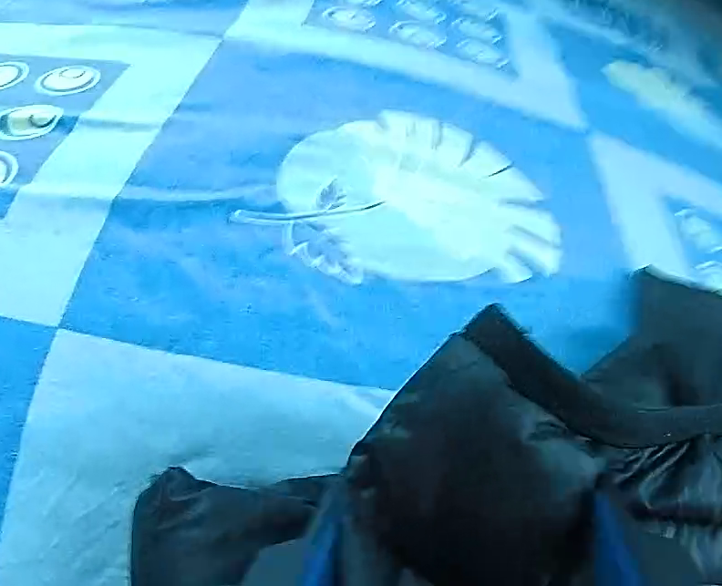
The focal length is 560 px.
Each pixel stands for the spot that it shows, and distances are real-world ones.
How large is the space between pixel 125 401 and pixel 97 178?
0.350 ft

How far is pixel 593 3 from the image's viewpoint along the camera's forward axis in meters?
0.577

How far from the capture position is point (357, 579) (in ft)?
0.337

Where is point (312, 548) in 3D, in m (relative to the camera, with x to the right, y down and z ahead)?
(-0.010, 0.043, 0.089)

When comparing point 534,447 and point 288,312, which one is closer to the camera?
point 534,447

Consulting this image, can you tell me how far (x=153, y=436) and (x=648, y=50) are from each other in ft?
1.986

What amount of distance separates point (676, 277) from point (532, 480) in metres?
0.226

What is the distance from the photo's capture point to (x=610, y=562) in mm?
82

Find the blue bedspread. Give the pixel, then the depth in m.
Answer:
(172, 254), 0.202 m

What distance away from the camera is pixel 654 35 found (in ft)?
1.864

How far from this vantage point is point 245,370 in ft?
0.591

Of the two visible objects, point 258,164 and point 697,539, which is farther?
point 258,164

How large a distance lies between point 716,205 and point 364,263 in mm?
286

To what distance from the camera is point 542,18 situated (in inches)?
18.87

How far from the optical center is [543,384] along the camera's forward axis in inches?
5.05

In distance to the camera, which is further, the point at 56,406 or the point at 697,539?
the point at 56,406

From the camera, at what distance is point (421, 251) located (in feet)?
0.771

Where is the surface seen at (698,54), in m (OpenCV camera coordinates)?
(0.425, -0.334, 0.593)
